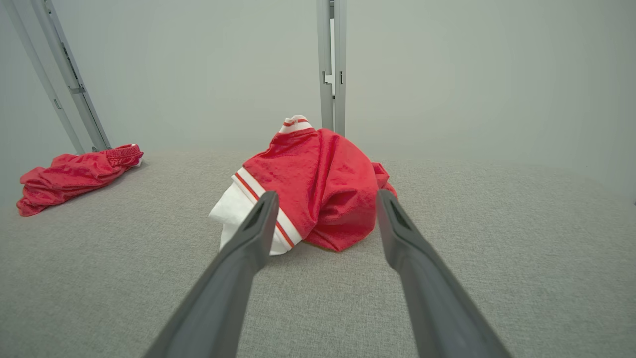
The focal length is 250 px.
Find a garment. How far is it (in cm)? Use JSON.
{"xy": [325, 179], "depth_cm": 25.7}
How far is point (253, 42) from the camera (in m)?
0.751
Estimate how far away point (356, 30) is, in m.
0.671
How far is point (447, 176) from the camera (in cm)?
40.7
